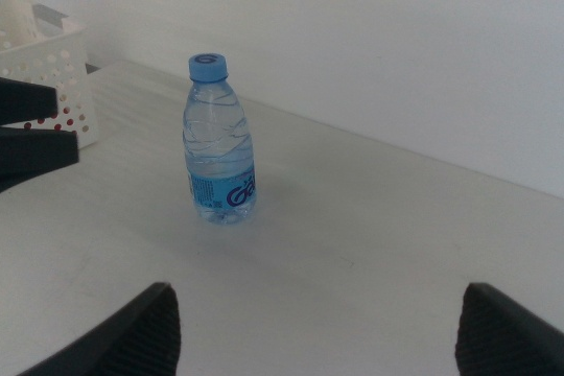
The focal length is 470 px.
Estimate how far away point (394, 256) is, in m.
0.451
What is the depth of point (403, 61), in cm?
54.8
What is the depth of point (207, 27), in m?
0.689
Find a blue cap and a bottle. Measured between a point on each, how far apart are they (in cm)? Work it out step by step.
Blue cap: at (207, 64), depth ≈ 38.8 cm
Bottle: at (216, 134), depth ≈ 41.4 cm
Gap across the image ≈ 5.5 cm
Depth gap = 41.4 - 38.8 = 2.6 cm
Straight-line distance = sqrt(gap across the image^2 + depth gap^2) = sqrt(5.5^2 + 2.6^2) = 6.1 cm
